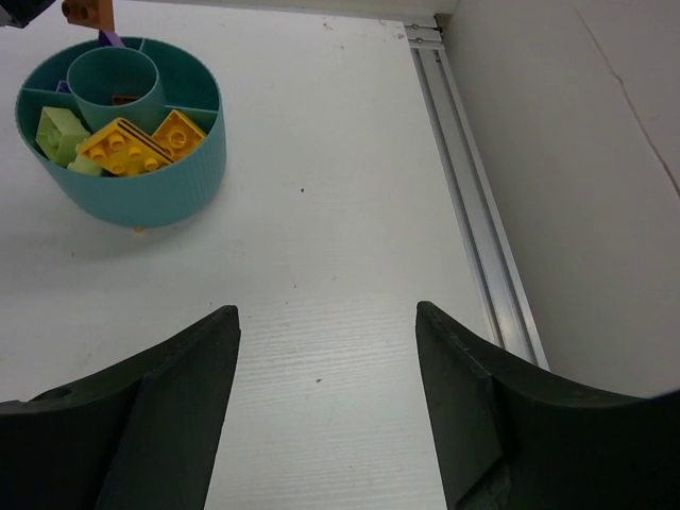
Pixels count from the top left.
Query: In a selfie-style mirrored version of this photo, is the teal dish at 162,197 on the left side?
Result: no
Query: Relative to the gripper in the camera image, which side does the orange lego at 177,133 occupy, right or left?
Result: left
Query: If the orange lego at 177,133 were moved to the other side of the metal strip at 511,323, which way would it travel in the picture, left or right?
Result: right
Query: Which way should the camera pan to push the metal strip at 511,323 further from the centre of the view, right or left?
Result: left
